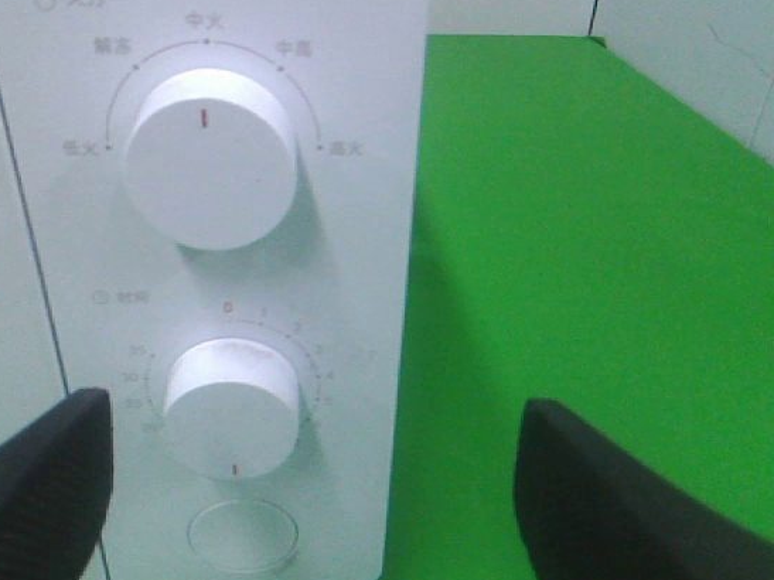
Question: Which way should I jog the tool to line it up with the round button seen at [242, 536], left or right? Use a full sentence.
Answer: Relative to the end effector, the round button seen at [242, 536] falls on the left.

Question: How far should I advance the hand so its fingertips are level with the round button seen at [242, 536]? A rough figure will do. Use a full sentence.
Answer: For the fingertips to be even with the round button seen at [242, 536], the arm must advance 9 cm.

Question: Please tell me how far I should go up or down in the gripper's own frame to center on the round button seen at [242, 536]. A rough figure will do. Use a full sentence.
Answer: The gripper's vertical error to the round button seen at [242, 536], expressed in its own frame, is 10 cm down.

